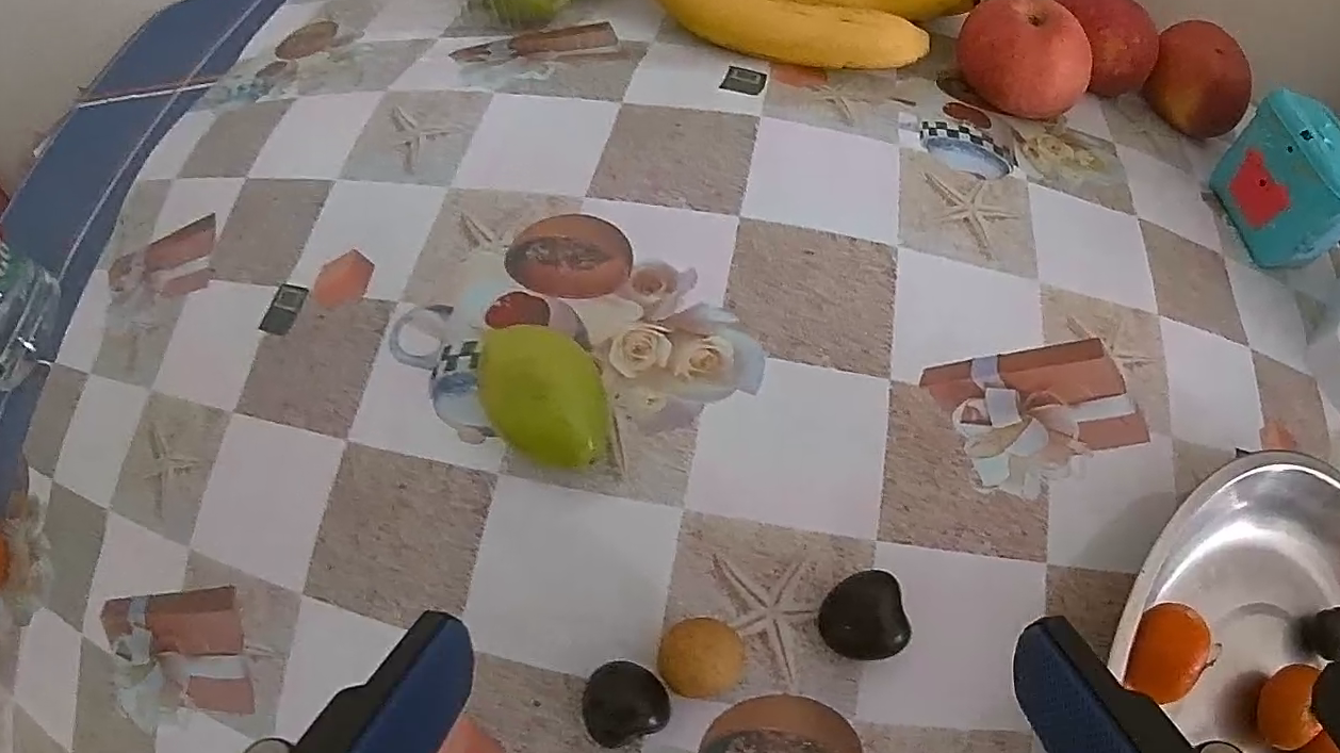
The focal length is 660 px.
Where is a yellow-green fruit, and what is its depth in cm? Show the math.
Location: (540, 383)
Opposite edges: (543, 327), (543, 463)
Size in pixels = 463 - 327 = 136 px
Actual size: about 4.3 cm
Distance from the camera = focal length * actual size / size in pixels = 660 * 4.3 / 136 = 20.9 cm
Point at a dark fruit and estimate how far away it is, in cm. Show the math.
Location: (860, 619)
Opposite edges: (818, 629), (902, 607)
Size in pixels = sqrt((902 - 818)^2 + (629 - 607)^2) = 87 px
Actual size: about 2.6 cm
Distance from the camera = focal length * actual size / size in pixels = 660 * 2.6 / 87 = 19.7 cm
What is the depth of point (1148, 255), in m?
0.273
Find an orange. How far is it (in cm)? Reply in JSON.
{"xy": [1173, 639], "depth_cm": 17.7}
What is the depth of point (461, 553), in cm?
20.6
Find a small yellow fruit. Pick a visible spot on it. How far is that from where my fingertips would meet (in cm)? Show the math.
Where the fingertips would meet: at (736, 595), depth: about 13.1 cm
Small yellow fruit: at (700, 658), depth: about 18.0 cm
Ahead = object depth - fingertip depth = 18.0 - 13.1 = 4.9 cm
Right of the fingertips: about -1.0 cm
Down from the fingertips: about 3.2 cm
Distance = sqrt(ahead^2 + right^2 + down^2) = sqrt(4.9^2 + (-1.0)^2 + 3.2^2) = 5.9 cm
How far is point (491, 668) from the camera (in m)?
0.193
